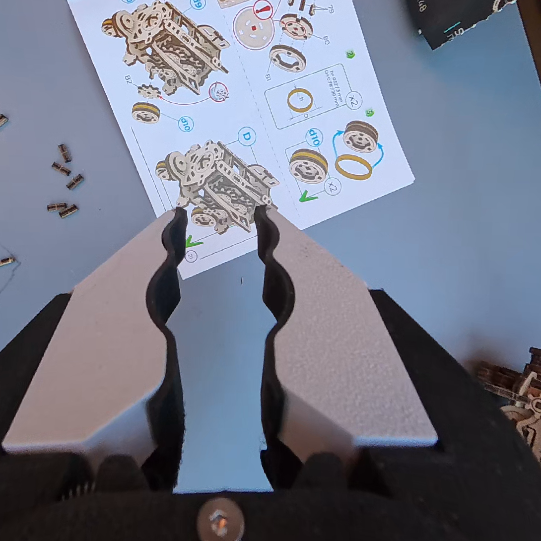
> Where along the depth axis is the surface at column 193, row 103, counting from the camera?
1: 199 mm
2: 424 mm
1
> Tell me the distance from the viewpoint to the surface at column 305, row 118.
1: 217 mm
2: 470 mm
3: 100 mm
1
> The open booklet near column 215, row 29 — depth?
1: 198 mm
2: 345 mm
1
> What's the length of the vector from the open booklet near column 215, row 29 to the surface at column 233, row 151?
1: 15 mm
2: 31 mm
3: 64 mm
3
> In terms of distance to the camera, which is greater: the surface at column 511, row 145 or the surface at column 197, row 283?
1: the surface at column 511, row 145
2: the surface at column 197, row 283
1
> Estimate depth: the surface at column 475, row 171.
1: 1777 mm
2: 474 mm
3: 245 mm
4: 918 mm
3
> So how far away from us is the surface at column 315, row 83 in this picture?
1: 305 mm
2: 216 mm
2
